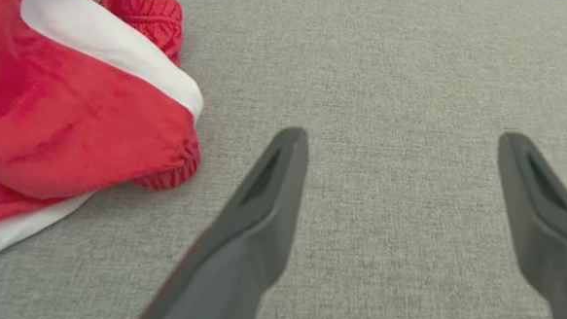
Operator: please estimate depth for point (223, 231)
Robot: The distance between the lens and point (223, 231) is 8.1 centimetres.
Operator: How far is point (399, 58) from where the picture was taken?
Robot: The range from the camera to point (399, 58) is 27.5 centimetres.
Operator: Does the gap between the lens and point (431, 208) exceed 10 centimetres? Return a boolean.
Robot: True
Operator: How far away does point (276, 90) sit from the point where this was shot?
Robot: In camera coordinates, point (276, 90) has a depth of 25.4 centimetres.
